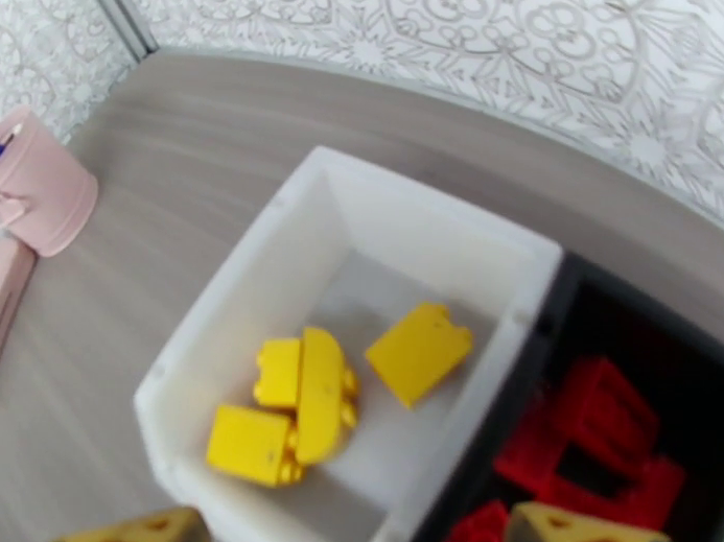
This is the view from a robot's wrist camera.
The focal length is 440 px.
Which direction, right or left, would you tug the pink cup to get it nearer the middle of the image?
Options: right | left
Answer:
right
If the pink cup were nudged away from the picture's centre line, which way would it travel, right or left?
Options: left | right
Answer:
left
